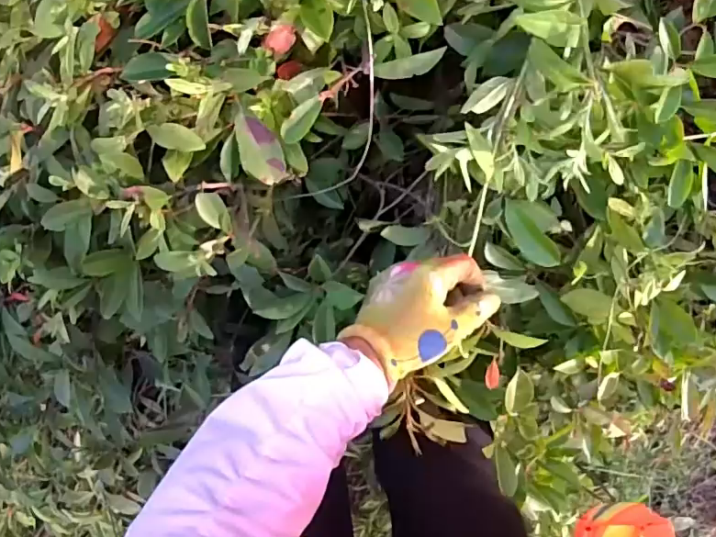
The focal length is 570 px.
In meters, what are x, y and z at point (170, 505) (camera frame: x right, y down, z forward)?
(-0.121, 0.138, 0.309)

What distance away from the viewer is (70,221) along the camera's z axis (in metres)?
0.438

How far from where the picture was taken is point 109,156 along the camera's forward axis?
39.6cm

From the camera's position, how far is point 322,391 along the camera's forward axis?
1.238 ft

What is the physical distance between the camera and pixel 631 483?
102.1cm

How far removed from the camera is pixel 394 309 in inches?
16.47

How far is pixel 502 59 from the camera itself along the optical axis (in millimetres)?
438

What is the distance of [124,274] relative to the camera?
1.557 ft

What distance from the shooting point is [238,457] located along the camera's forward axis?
0.337 metres

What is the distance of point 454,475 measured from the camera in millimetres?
495
